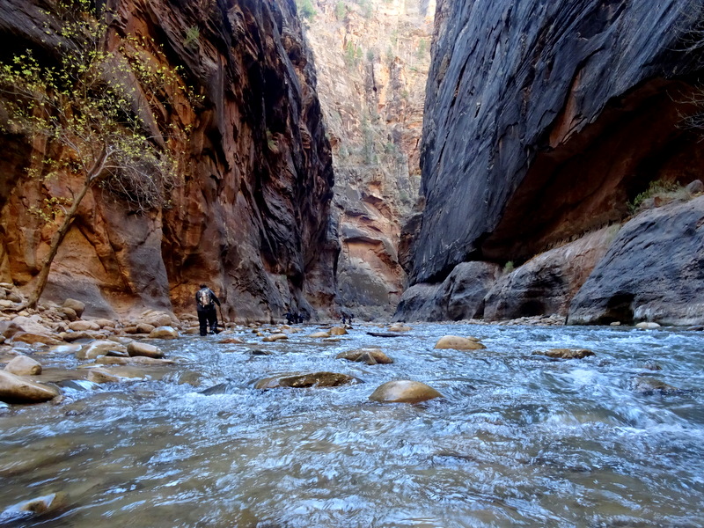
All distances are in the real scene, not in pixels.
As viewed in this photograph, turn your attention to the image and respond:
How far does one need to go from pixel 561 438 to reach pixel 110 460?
2289 mm

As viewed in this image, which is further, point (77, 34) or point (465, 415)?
point (77, 34)

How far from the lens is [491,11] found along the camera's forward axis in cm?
2038

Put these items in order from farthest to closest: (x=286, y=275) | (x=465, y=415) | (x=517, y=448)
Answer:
(x=286, y=275)
(x=465, y=415)
(x=517, y=448)

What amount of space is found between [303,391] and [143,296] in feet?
25.9

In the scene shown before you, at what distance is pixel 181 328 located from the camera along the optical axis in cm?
1009

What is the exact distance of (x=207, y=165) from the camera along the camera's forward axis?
43.2 feet

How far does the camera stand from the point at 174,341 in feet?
24.5

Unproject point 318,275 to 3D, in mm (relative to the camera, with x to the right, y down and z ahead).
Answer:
(-3157, 1025, 34125)

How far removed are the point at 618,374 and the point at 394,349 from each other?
10.6 feet

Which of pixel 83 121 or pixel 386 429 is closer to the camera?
pixel 386 429

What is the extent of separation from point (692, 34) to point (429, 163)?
88.7ft

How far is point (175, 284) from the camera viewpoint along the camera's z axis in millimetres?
12008

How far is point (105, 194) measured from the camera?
8.98 m

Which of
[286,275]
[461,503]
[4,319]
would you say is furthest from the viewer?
[286,275]

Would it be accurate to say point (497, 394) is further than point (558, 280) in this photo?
No

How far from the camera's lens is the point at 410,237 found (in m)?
39.1

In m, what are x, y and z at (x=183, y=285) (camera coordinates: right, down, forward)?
(-5.64, 0.72, 12.26)

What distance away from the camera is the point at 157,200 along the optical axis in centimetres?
1021

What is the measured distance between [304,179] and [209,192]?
14.8 meters

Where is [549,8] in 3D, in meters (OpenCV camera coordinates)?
(7.45, -9.64, 13.80)

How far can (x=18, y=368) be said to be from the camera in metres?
3.19

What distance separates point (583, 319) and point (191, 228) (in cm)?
1168
